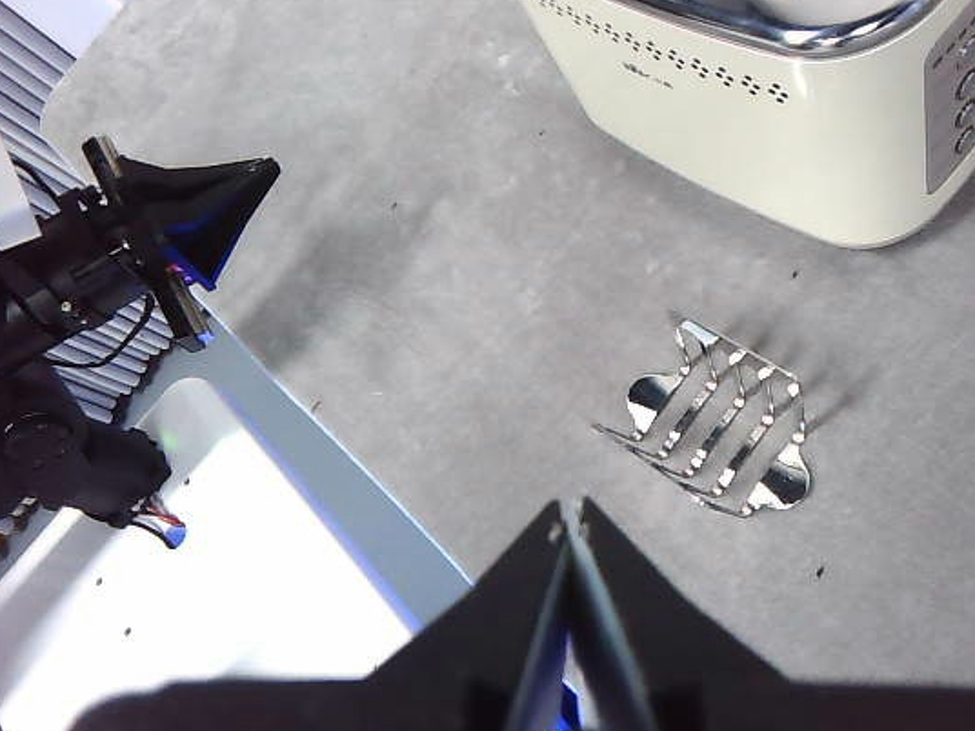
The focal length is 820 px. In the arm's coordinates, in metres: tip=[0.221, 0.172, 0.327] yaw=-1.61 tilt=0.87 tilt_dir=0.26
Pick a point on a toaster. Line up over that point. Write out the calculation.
Toaster: at (824, 75)
Where the gripper would land: (783, 700)
Error right in the image ≈ 0.053 m
Error up in the image ≈ 0.208 m
Image right, in the arm's axes = (cos(yaw), sin(yaw)) = (cos(-1.61), sin(-1.61)) = (-0.039, -0.999)
Image up, in the arm's axes = (-sin(yaw), cos(yaw)) = (0.999, -0.039)
Move = error right · image right + error up · image up = 0.053 · (-0.039, -0.999) + 0.208 · (0.999, -0.039) = (0.206, -0.061) m
Target = tip + move = (0.221, 0.172) + (0.206, -0.061) = (0.427, 0.111) m
Length of the move = √(0.206² + (-0.061)²) = 0.215 m
Lined up to begin with (within 0.02 m)? 0.215 ≥ 0.02, so no
